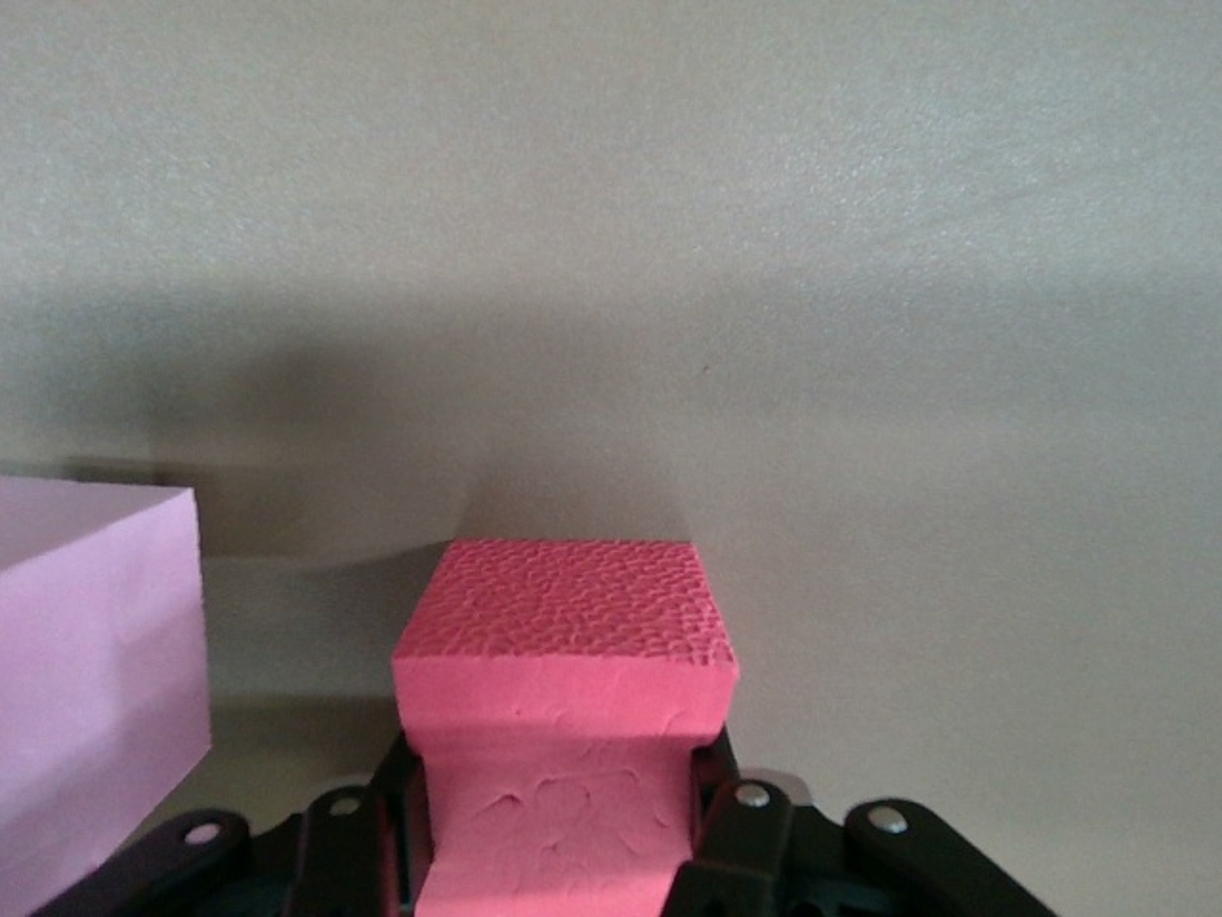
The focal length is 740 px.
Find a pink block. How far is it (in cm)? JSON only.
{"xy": [566, 669], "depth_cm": 12.2}
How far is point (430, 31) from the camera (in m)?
0.154
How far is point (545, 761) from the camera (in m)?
0.126
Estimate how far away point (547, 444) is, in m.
0.176
